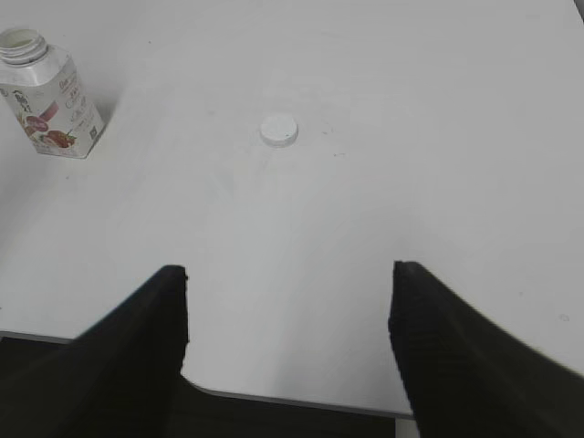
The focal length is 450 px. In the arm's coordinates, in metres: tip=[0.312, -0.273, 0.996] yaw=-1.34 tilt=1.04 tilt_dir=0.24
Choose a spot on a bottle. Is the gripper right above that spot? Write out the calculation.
Bottle: at (41, 87)
Spot straight below the gripper: (292, 432)
Offset right in the picture: about -0.215 m
Offset up in the picture: about 0.268 m
Picture right, in the arm's axes = (cos(yaw), sin(yaw)) = (cos(-1.34), sin(-1.34)) = (0.229, -0.973)
Picture up, in the arm's axes = (-sin(yaw), cos(yaw)) = (0.973, 0.229)
Move = offset right * picture right + offset up * picture up = -0.215 * (0.229, -0.973) + 0.268 * (0.973, 0.229) = (0.212, 0.271) m
Target = tip + move = (0.312, -0.273) + (0.212, 0.271) = (0.524, -0.002) m
Length of the move = sqrt(0.212^2 + 0.271^2) = 0.344 m
Lined up (within 0.02 m)? 0.344 >= 0.02, so no
